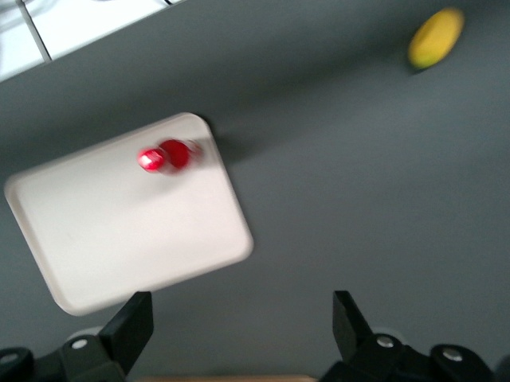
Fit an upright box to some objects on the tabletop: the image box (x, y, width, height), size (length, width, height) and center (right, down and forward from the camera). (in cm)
- yellow mango: [408, 8, 56, 61], [11.7, 5.5, 5.6], [28.5, -24.7, 47.3] cm

